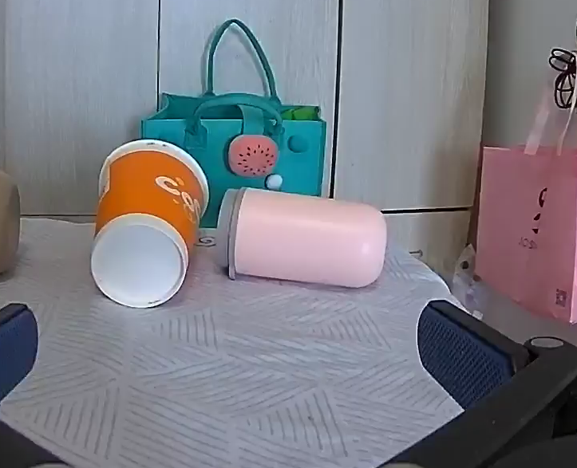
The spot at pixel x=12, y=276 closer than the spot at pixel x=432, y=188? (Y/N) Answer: Y
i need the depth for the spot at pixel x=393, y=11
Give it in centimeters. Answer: about 113.2 cm
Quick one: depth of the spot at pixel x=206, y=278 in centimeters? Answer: about 41.4 cm
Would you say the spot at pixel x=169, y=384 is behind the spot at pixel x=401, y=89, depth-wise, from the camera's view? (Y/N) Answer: N
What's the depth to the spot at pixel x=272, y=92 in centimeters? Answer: about 108.9 cm
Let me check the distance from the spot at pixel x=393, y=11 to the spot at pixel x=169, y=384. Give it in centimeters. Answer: about 103.3 cm
